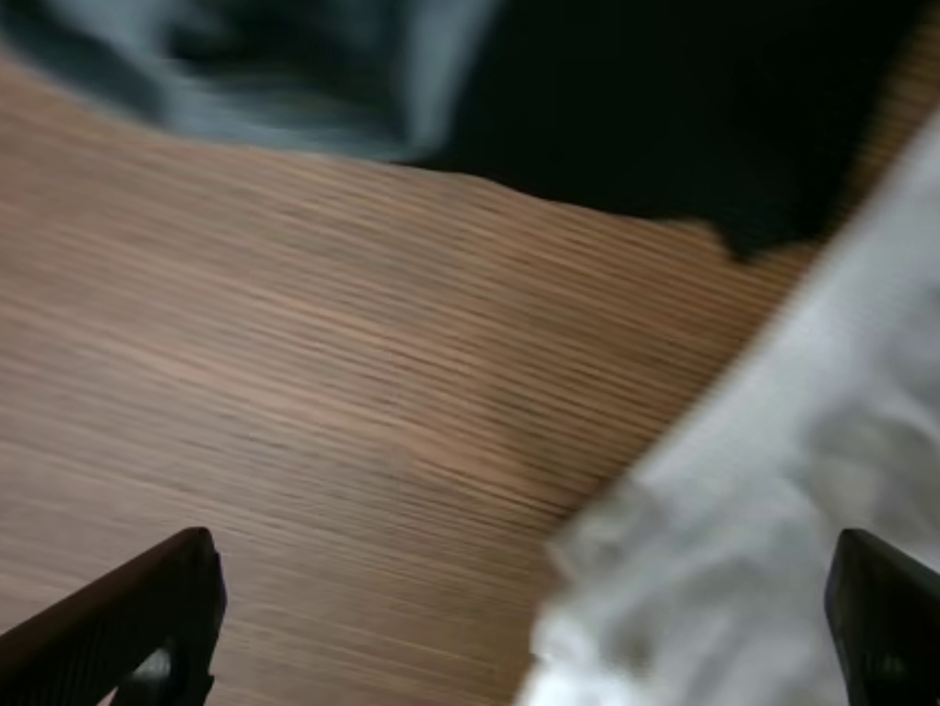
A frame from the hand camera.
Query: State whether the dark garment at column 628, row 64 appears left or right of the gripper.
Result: Right.
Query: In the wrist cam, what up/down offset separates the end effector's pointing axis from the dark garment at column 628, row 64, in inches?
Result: Nudge it 2.3in up.
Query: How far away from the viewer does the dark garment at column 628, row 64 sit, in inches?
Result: 4.5in or so.
